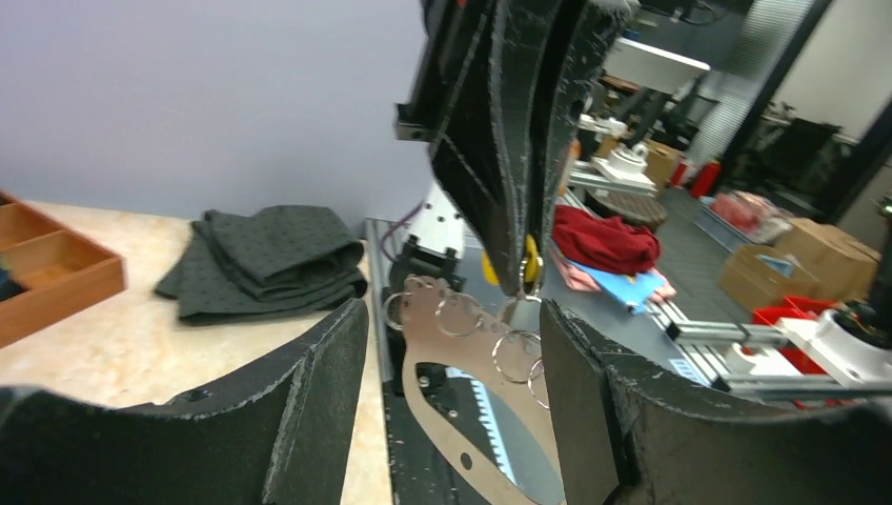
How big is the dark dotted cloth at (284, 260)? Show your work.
Real size ≈ 24.9 cm
Edges: (171, 271), (362, 253)
Size in the image = √((362 - 171)² + (271 - 253)²) = 192 px
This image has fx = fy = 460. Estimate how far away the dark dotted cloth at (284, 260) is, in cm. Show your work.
Distance = focal length × real size / size in the image = 460 × 24.9 / 192 = 59.7 cm
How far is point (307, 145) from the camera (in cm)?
74.7
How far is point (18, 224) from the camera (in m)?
0.559
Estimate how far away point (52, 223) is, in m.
0.551
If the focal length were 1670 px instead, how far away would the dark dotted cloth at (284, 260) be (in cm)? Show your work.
Distance = focal length × real size / size in the image = 1670 × 24.9 / 192 = 216.6 cm
